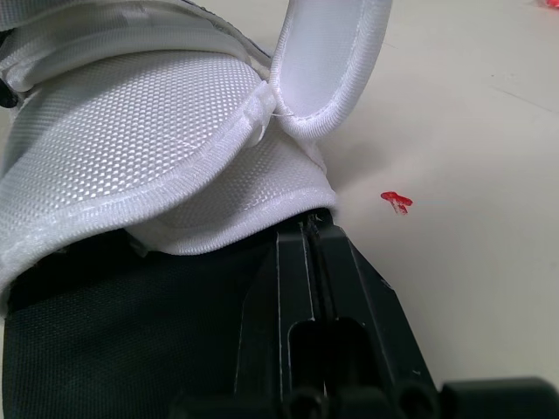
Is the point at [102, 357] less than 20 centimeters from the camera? yes
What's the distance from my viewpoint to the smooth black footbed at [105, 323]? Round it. 8 centimeters or so.
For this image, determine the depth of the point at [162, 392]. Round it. About 7 centimeters from the camera.
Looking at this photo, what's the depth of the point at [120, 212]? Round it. Its depth is about 7 centimeters.
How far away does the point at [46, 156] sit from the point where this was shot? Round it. The depth is 8 centimeters.
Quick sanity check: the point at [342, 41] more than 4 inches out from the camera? no
